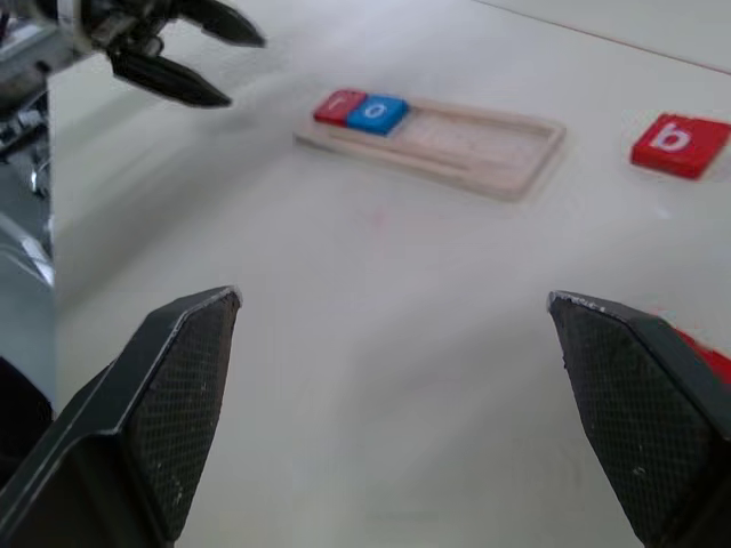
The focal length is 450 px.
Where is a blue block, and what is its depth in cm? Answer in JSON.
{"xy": [379, 113], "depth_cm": 28.7}
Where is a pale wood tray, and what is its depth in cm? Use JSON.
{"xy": [488, 153], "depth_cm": 24.6}
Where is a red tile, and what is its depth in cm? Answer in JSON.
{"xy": [681, 145], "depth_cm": 19.9}
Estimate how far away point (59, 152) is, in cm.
44.2
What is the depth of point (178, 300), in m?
0.082
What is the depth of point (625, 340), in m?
0.073
